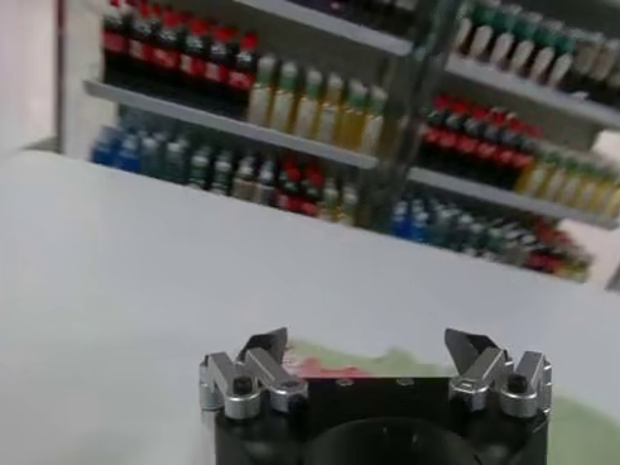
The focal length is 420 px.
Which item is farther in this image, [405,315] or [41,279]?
[405,315]

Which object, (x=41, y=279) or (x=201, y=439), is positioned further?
(x=41, y=279)

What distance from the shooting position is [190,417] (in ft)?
0.860

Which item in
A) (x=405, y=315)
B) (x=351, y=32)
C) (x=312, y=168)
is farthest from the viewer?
(x=312, y=168)

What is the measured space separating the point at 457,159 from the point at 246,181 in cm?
71.3

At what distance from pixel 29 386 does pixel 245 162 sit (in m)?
1.210

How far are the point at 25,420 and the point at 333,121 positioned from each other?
3.896 ft

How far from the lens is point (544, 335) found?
46.6 centimetres

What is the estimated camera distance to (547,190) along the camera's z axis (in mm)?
1400

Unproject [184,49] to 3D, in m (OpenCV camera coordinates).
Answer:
(-0.352, -0.517, 1.210)

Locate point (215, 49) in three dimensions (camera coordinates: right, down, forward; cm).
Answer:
(-26.9, -52.3, 121.6)

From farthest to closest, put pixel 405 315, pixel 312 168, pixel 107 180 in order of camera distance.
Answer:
1. pixel 312 168
2. pixel 107 180
3. pixel 405 315

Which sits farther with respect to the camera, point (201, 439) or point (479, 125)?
point (479, 125)

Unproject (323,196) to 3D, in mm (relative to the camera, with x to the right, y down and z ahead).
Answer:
(50, -122, 1413)

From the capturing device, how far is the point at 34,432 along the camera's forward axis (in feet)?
0.763

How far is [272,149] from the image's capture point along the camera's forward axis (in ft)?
4.981

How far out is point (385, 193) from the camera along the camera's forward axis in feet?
4.273

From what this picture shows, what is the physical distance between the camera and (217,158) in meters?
1.413

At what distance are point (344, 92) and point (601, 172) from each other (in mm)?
951

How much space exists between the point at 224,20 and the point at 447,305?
1315mm

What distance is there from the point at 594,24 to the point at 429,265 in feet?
4.834

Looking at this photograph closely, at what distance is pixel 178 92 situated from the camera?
1266 millimetres

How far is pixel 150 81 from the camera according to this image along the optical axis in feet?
4.095
